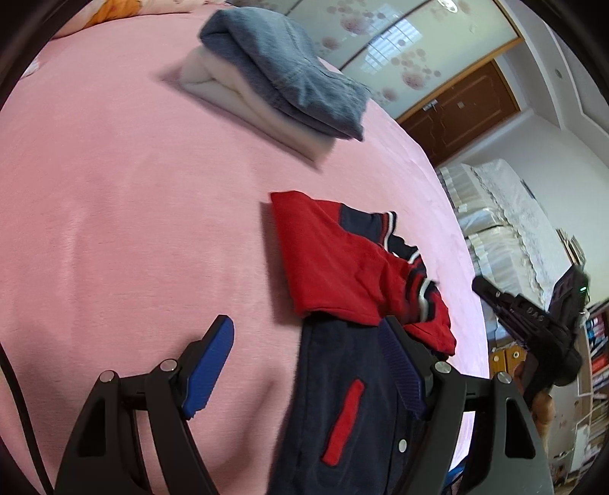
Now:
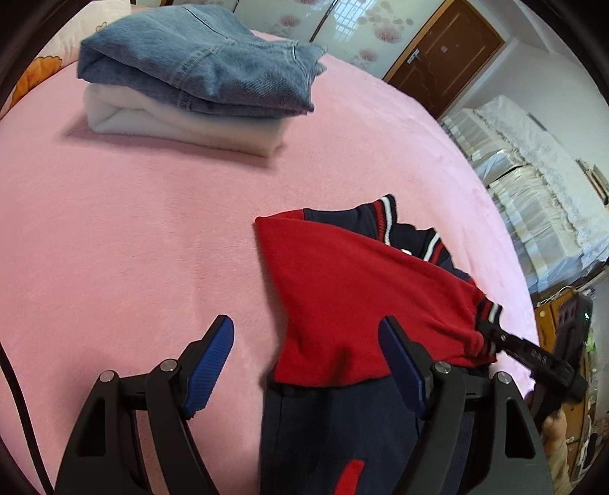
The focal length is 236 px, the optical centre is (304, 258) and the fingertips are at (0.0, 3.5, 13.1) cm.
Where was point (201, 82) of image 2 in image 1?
[297, 93]
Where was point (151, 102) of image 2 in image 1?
[248, 88]
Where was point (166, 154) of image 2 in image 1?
[246, 131]
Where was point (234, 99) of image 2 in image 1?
[314, 114]
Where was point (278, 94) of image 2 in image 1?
[345, 122]
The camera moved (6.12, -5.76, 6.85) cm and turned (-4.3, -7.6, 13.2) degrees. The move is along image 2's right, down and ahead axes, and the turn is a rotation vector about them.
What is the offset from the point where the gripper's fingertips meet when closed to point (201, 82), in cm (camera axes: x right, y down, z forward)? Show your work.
Match in image 1: (297, 93)
Lens distortion: too large to triangulate
Estimated depth ≈ 14.4 cm
Right of the camera ≈ -8.7 cm
Down from the camera ≈ -15.0 cm
Offset = (right, down, depth) - fingertips = (-8.7, -15.0, 14.4) - (0.0, 3.5, 13.1) = (-8.7, -18.5, 1.3) cm
If I closed now, would that point be between the fingertips? no
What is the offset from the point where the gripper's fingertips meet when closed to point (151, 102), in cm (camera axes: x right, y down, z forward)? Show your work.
Match in image 1: (248, 88)
Lens distortion: too large to triangulate
Estimated depth ≈ 15.2 cm
Right of the camera ≈ -14.7 cm
Down from the camera ≈ -15.1 cm
Offset = (right, down, depth) - fingertips = (-14.7, -15.1, 15.2) - (0.0, 3.5, 13.1) = (-14.7, -18.6, 2.1) cm
If I closed now, would that point be between the fingertips? no
